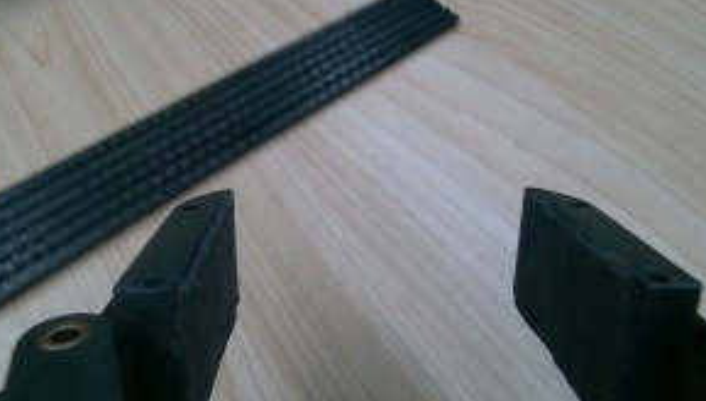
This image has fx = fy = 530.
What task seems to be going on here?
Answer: The open gripper may be about to pick up the long black object, though the photo alone doesn't make that certain.
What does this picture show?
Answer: Two dark gripper fingers are held open above a light wood-grain surface, with a long, black, ridged object lying diagonally behind them.
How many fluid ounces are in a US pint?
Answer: 16 fluid ounces
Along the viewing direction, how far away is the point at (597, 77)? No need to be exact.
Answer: 0.18 meters
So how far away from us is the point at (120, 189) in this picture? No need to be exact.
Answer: 0.16 meters
